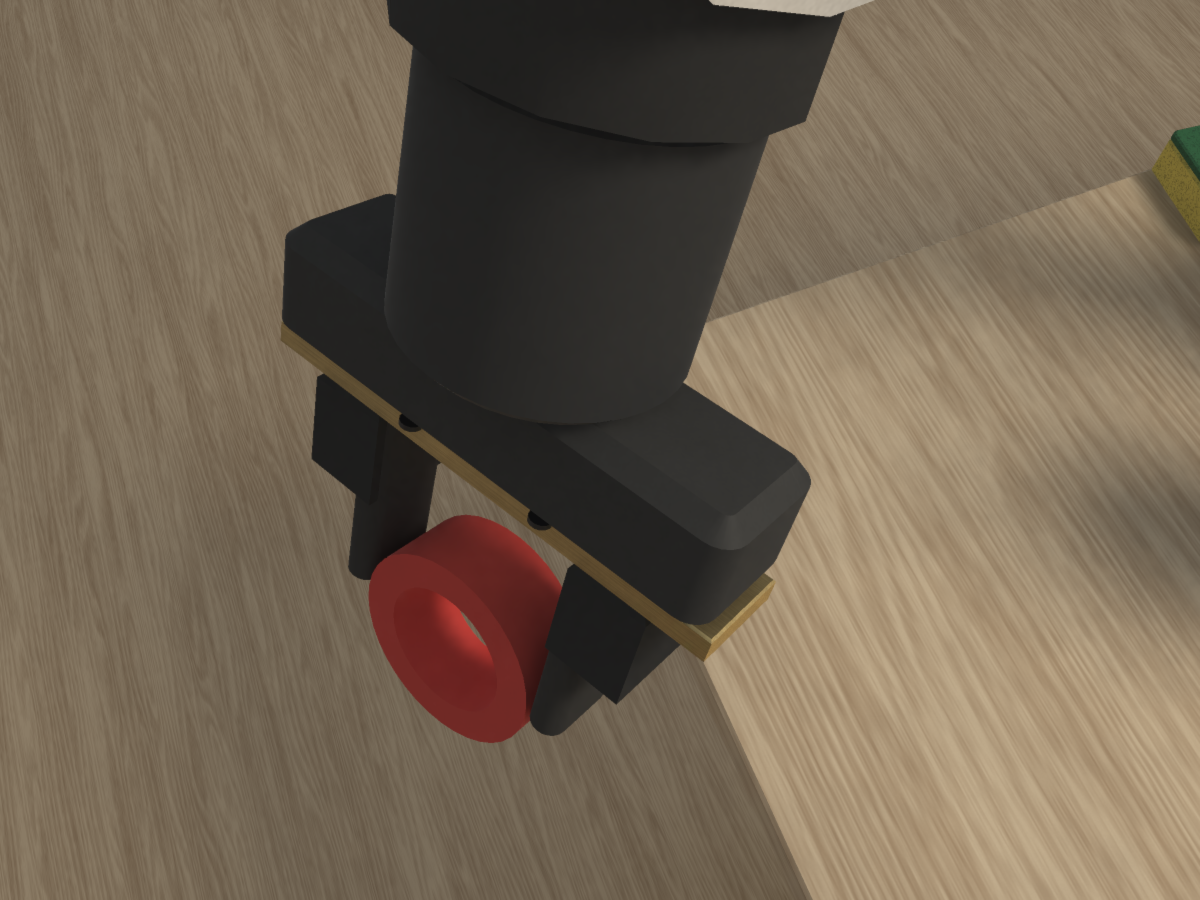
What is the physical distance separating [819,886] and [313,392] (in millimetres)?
1202

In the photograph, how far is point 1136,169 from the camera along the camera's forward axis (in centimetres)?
172.4

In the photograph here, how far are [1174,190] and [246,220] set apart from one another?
1.37 meters

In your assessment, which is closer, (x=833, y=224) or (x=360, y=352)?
(x=360, y=352)

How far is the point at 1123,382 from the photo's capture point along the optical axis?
2.003 feet

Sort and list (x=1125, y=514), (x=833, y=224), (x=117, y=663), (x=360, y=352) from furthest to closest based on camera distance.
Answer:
1. (x=833, y=224)
2. (x=117, y=663)
3. (x=1125, y=514)
4. (x=360, y=352)

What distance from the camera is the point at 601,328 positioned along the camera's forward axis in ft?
0.56

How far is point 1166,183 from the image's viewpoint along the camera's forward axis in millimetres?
669

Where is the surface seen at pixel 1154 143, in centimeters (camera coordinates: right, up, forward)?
(86.7, 47.9, 174.9)

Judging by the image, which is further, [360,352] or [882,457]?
[882,457]

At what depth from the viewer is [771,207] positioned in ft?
5.57

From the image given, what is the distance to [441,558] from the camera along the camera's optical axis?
0.24 meters

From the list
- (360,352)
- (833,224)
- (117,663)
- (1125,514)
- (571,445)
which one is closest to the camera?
(571,445)

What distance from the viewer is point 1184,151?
25.47 inches

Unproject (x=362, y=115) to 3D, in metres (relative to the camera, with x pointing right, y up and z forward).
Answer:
(-0.382, 0.538, 1.799)

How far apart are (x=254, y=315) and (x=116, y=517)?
347mm

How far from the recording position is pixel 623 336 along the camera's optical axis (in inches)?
6.76

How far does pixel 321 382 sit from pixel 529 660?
2.86 inches

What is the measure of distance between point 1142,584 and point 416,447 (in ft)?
1.46

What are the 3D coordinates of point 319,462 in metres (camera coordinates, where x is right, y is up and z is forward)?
(-0.062, -0.003, 0.246)

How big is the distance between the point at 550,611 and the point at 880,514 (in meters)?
0.37

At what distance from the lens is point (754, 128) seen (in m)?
0.15
